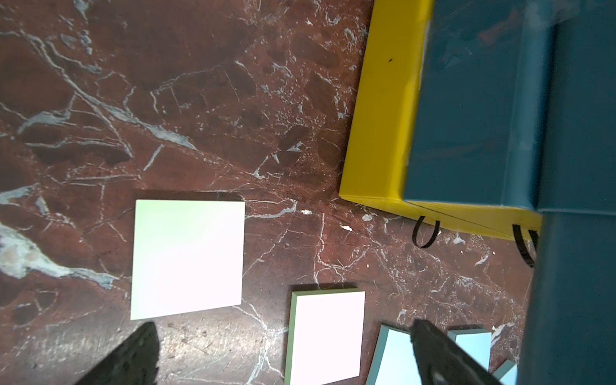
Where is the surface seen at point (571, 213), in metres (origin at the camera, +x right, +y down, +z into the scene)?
(0.109, 0.008, 0.119)

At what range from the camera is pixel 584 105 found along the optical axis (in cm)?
11.6

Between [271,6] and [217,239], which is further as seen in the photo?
[271,6]

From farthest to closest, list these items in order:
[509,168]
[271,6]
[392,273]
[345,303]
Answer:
[392,273] → [345,303] → [271,6] → [509,168]

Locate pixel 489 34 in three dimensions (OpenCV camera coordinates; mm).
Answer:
(103, -85, 156)

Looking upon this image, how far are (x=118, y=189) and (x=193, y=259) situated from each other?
0.071m

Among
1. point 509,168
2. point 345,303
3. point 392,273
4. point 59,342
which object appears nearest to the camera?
point 509,168

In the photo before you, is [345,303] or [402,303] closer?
[345,303]

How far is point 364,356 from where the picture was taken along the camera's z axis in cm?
28.8

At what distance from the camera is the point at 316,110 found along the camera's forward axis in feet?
0.812

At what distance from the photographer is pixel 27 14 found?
0.468 ft

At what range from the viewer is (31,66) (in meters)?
0.144

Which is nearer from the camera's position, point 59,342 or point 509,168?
point 509,168

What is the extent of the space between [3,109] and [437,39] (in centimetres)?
28.3

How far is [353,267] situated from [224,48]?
0.747ft

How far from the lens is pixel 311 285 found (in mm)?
252

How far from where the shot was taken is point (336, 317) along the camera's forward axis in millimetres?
255

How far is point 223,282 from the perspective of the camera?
0.660 feet

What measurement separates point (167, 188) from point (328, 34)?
0.660ft

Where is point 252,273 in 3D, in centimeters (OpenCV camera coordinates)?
(-4.9, 6.5, 22.2)

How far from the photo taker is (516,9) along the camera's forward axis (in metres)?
0.144

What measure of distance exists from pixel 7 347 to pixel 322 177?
0.247 meters

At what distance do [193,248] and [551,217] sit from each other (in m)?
0.206
